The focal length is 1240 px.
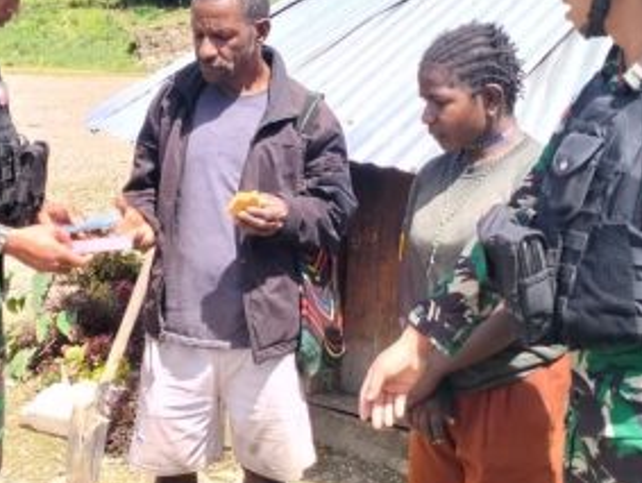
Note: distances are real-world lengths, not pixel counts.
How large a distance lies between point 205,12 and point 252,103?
34 cm

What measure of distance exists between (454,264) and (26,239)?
1.09 meters

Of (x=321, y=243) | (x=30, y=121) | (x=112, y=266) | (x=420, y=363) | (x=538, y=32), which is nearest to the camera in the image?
(x=420, y=363)

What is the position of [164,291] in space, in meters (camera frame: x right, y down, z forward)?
(-0.48, 0.15, 3.77)

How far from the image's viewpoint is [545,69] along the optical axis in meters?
5.21

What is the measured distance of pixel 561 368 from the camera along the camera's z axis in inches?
133

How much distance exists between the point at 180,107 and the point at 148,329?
0.70 m

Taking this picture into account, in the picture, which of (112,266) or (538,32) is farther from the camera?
(112,266)

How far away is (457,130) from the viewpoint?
3.42 meters

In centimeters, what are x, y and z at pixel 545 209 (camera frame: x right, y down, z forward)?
(45, -6, 257)

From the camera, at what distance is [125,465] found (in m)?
5.62

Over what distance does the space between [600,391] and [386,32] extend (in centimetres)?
380

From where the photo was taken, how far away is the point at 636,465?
2.44m

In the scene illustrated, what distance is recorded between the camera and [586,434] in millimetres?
2574

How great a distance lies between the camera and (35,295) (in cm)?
670

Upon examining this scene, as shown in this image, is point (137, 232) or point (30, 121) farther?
point (30, 121)

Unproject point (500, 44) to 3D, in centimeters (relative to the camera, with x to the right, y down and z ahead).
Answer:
(47, -53, 339)

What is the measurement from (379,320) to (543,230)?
3344 millimetres

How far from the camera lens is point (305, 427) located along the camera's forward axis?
3.78 meters

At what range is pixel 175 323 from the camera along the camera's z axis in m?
3.73

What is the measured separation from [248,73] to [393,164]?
134 centimetres

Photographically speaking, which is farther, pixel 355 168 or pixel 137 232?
pixel 355 168

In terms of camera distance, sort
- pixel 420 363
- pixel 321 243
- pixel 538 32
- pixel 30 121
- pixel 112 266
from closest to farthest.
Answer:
pixel 420 363 → pixel 321 243 → pixel 538 32 → pixel 112 266 → pixel 30 121
